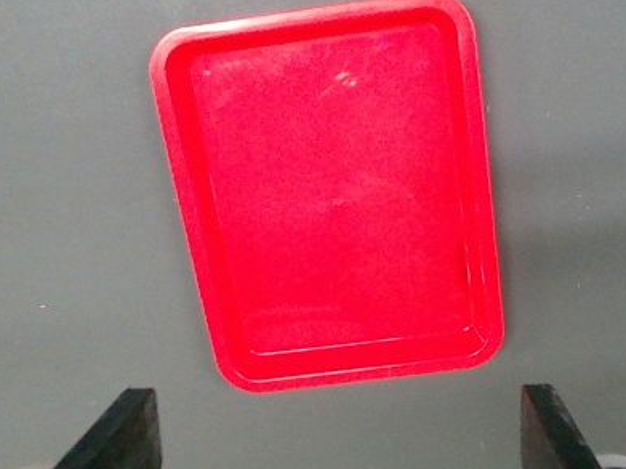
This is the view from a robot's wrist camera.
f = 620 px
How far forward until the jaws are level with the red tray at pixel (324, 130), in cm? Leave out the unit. 38.5
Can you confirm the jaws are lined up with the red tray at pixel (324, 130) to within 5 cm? no
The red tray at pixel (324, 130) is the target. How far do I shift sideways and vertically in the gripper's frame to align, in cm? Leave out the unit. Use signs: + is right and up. [-4.0, 8.3]
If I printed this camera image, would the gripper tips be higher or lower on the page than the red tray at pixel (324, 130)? lower
